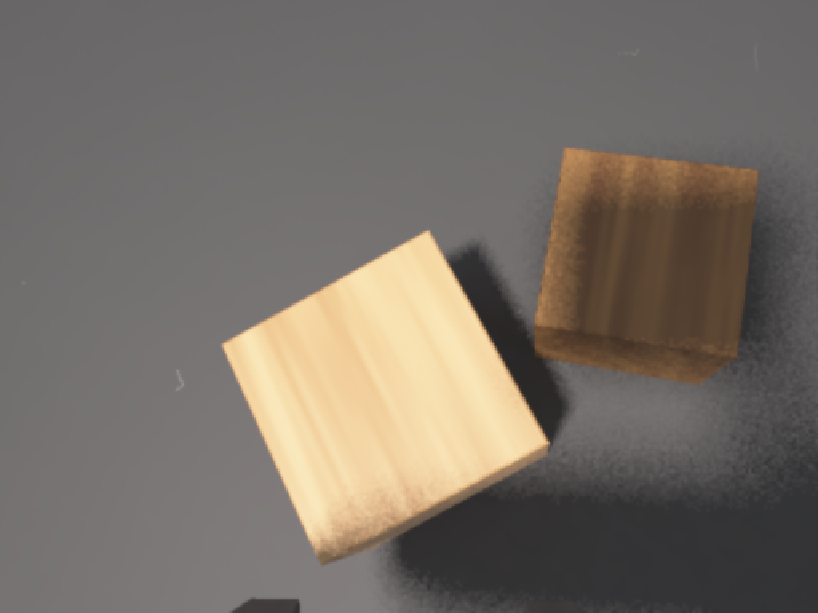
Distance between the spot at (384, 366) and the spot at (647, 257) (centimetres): 5.8
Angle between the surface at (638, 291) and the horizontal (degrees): 0
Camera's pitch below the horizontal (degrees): 73
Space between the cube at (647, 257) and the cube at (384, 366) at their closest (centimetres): 1.0
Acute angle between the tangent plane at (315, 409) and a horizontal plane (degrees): 0
